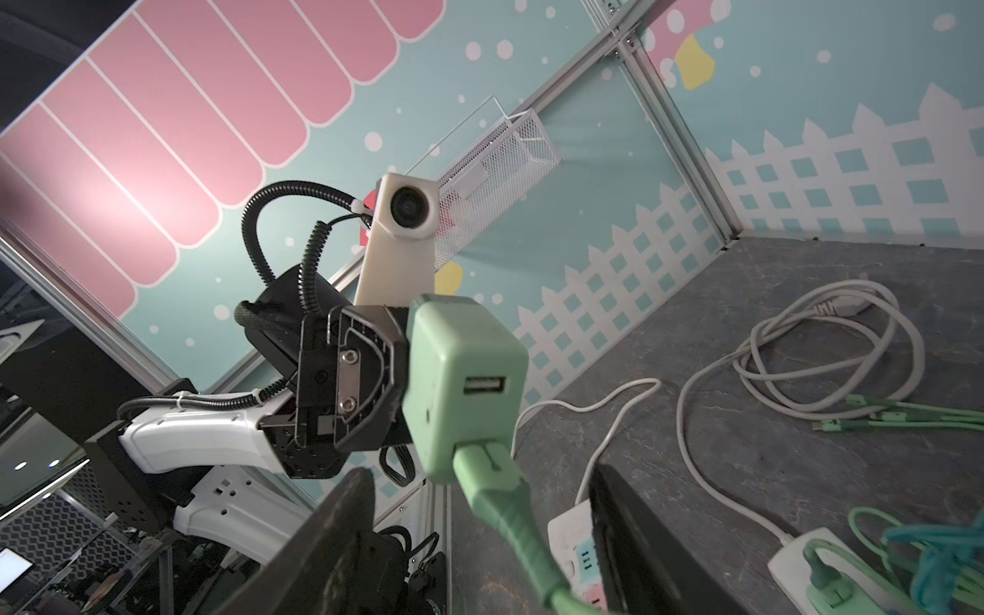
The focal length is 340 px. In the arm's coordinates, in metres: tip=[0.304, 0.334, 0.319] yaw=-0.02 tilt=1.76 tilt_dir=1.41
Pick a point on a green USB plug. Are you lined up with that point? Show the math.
Green USB plug: at (487, 468)
Spot straight below the gripper: (479, 490)
Offset right in the picture ≈ 0.008 m
Offset up in the picture ≈ -0.005 m, after correcting for the viewing angle (in raw pixels, the point is above the landing spot)
Picture right, in the arm's axes = (cos(yaw), sin(yaw)) = (cos(-0.02), sin(-0.02)) = (1.000, -0.020)
Picture up, in the arm's axes = (-sin(yaw), cos(yaw)) = (0.020, 1.000)
Move = offset right × picture right + offset up × picture up = 0.008 × (1.000, -0.020) + (-0.005) × (0.020, 1.000) = (0.008, -0.005) m
New position = tip + move = (0.304, 0.334) + (0.008, -0.005) = (0.312, 0.329) m
Distance to move = √(0.008² + (-0.005)²) = 0.009 m
Lined up (within 0.02 m)? 0.009 < 0.02, so yes
